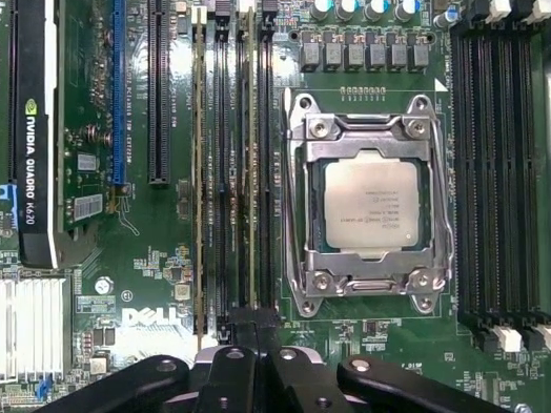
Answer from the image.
Do you know how wide the processor is (cm)?
Answer:
4.4
